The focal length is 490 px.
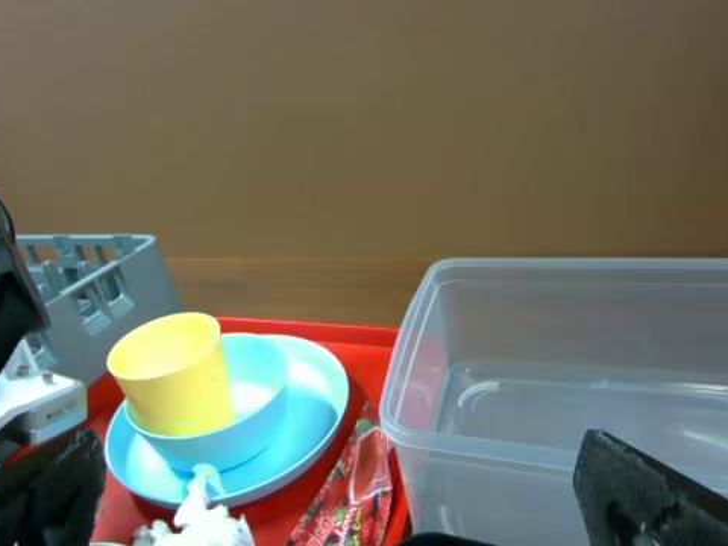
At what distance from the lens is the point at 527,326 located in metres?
0.367

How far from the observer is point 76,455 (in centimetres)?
8.3

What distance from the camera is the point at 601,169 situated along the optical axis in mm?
543

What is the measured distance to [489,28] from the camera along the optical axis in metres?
0.505

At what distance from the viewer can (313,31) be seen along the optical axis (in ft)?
1.790

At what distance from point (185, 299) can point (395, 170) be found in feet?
0.984

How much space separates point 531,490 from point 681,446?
16.7cm

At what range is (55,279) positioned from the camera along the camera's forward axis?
1.842 feet

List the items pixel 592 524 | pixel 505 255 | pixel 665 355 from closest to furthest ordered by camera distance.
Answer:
1. pixel 592 524
2. pixel 665 355
3. pixel 505 255

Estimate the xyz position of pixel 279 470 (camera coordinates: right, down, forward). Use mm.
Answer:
(-56, 131, 323)

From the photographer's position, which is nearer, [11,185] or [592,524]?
[592,524]

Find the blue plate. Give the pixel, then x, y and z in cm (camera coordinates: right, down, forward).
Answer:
(307, 433), at (-4.1, 11.5, 35.3)

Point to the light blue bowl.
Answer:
[257,408]

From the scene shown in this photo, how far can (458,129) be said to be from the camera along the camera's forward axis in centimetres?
56.2

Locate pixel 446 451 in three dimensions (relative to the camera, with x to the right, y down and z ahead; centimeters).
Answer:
(3.4, 7.5, 20.8)

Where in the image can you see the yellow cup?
(170, 372)

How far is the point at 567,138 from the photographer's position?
538 millimetres

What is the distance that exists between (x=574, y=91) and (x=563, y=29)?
62mm

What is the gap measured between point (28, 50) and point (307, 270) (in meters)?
0.486

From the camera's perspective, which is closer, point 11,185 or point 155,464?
point 155,464
